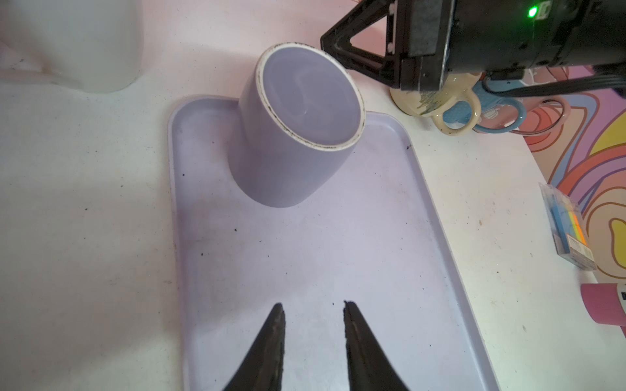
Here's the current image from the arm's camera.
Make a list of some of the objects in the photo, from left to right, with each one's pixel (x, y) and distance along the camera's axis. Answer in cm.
1. lavender mug: [279, 119], 11.5 cm
2. lavender tray: [372, 236], 22.7 cm
3. blue mug: [461, 112], 34.2 cm

